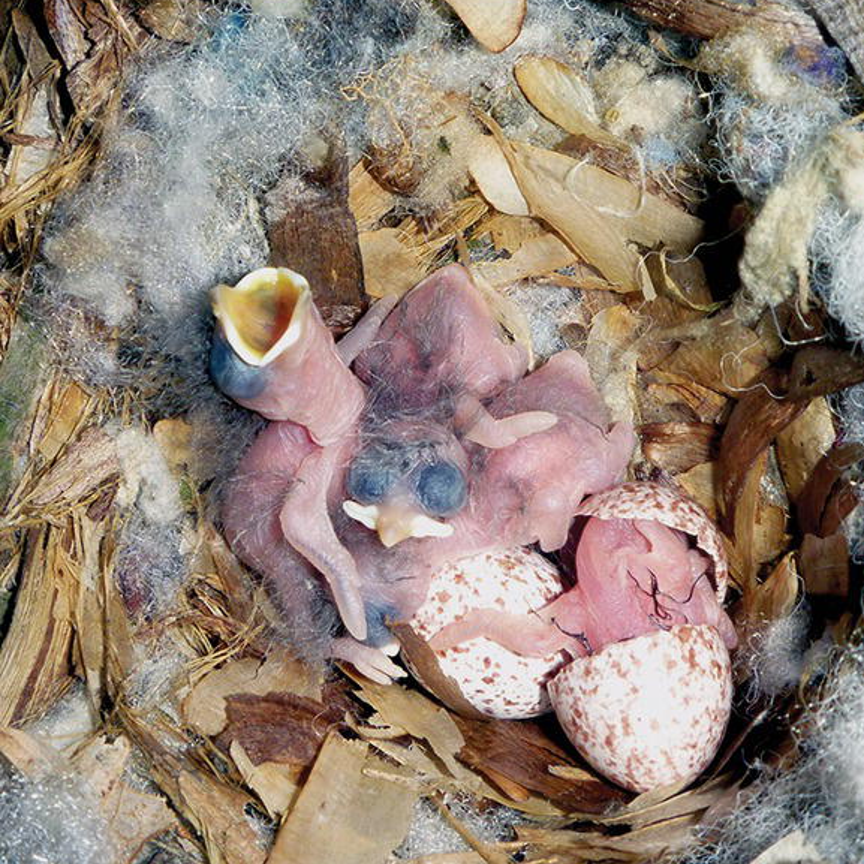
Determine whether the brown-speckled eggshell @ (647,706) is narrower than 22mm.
Yes
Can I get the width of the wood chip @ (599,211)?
roughly 6mm
